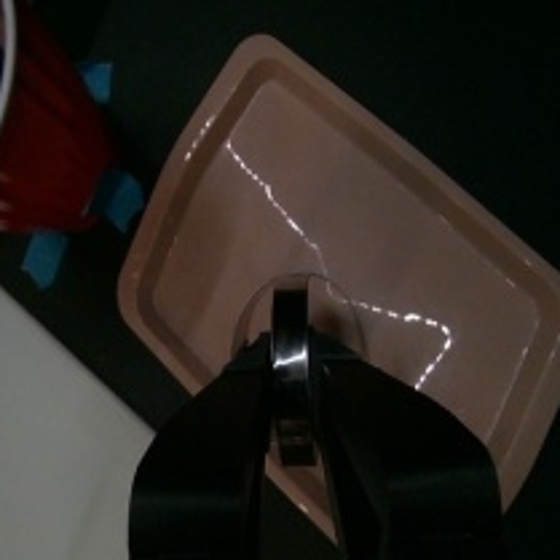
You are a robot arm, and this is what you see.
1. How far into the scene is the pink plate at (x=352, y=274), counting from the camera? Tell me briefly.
It's 22.4 centimetres away.
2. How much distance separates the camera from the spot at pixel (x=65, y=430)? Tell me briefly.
24.3 centimetres.
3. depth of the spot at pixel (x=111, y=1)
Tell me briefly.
26.4 centimetres or so.
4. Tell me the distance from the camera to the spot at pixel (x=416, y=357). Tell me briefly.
It's about 21.5 centimetres away.
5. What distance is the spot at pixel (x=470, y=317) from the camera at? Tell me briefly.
Looks like 21.3 centimetres.
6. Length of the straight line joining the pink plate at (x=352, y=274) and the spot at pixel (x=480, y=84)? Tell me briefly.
Looks like 10.0 centimetres.
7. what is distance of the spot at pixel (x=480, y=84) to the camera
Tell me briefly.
That's 22.4 centimetres.
